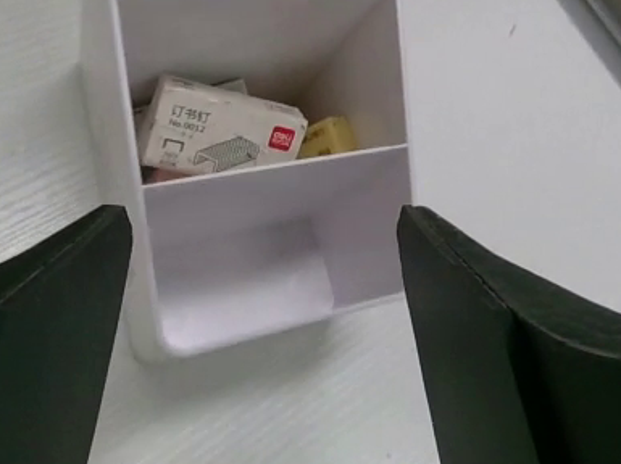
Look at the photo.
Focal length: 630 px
The TCP must translate sideways to align with the white compartmented plastic box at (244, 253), by 1.2 cm left.
